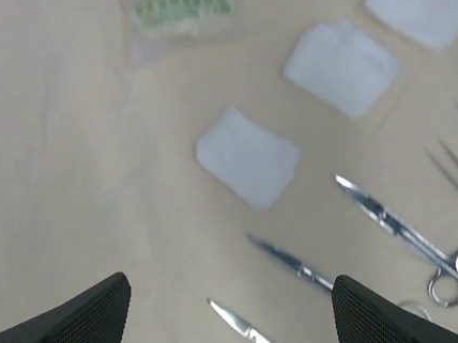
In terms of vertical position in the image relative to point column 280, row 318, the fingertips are further up.
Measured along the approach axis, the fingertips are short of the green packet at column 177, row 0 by 10 inches.
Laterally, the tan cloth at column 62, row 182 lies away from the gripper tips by 5 inches left.
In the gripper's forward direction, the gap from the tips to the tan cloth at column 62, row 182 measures 6 inches.
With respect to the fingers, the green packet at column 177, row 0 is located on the left.
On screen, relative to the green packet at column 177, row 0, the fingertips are lower.
